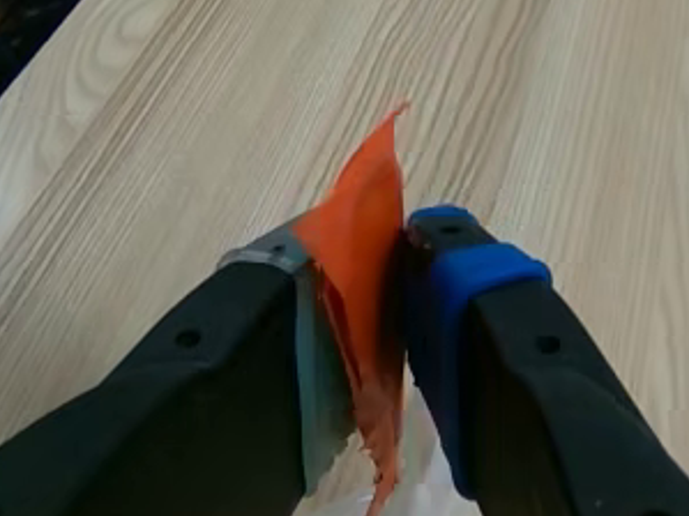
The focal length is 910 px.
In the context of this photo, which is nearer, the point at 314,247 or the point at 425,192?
the point at 314,247

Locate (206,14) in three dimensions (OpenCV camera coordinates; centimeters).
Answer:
(-6.2, -11.1, 42.1)

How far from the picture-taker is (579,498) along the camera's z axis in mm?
66

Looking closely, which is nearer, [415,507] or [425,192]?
[415,507]

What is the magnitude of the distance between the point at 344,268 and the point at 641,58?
0.382 metres

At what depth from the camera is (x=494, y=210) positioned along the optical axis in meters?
0.377

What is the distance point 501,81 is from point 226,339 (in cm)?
35.3

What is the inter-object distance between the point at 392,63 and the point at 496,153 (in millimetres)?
67

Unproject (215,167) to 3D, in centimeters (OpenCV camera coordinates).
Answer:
(-5.1, -3.7, 37.3)

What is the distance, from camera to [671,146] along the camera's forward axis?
412mm

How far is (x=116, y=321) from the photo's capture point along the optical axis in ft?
1.078

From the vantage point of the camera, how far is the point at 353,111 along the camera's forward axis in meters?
0.399

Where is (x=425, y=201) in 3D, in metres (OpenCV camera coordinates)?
(0.034, -0.024, 0.374)

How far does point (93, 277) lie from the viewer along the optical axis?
33.7 cm

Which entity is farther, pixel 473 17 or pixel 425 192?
pixel 473 17

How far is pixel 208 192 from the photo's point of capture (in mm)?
365

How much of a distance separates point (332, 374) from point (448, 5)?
14.31 inches

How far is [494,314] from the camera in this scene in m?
0.095

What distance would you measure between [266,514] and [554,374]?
0.132 feet

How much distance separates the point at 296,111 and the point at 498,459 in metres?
0.316

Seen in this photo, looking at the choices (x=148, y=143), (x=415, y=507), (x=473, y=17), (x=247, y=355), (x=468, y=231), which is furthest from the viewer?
(x=473, y=17)

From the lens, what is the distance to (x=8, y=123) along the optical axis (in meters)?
0.371

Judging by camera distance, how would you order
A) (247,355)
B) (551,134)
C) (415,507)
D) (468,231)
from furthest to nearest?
(551,134), (415,507), (468,231), (247,355)
